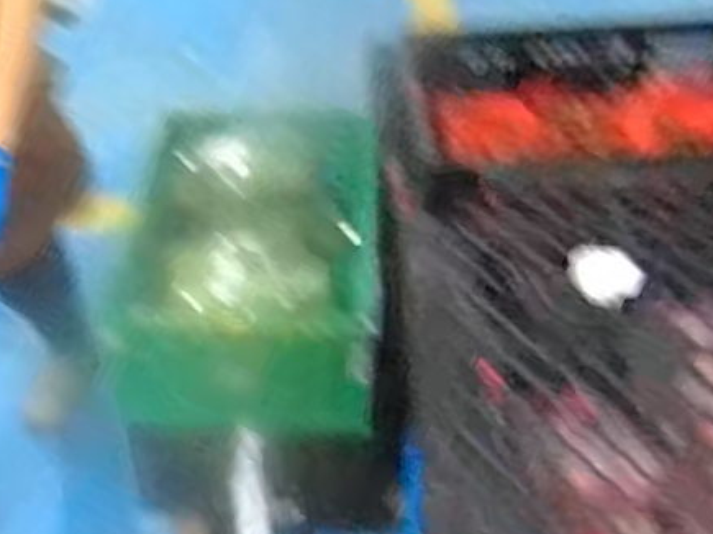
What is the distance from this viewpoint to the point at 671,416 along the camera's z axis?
764 millimetres

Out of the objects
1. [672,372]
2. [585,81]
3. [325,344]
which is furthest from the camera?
[585,81]

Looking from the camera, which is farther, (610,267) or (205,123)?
(205,123)

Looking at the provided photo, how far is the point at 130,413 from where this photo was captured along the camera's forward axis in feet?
5.353

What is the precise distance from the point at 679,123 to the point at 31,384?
111.4 cm

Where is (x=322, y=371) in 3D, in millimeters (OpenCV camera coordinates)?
(-49, 146, 1449)

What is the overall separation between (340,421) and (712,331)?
2.474 feet

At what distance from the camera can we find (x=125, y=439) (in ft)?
5.375

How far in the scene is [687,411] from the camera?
0.758 metres

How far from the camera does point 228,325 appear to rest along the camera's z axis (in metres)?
1.491

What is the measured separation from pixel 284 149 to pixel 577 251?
1068 millimetres

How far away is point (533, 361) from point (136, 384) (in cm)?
93.4

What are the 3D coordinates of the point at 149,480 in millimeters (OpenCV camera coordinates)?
(-331, 344, 1627)

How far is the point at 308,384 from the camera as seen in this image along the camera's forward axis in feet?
4.788

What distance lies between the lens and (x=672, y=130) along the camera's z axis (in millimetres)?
1521

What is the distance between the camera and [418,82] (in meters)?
1.581

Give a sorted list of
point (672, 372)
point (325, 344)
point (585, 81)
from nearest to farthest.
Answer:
point (672, 372) → point (325, 344) → point (585, 81)

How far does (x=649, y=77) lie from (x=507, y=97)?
0.729 feet

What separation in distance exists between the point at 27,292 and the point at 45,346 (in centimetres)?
10.4

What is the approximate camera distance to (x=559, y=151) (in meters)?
1.507

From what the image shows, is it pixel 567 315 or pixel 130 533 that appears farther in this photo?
pixel 130 533

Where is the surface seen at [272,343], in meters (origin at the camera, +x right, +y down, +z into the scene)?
(-0.119, 0.108, 1.465)
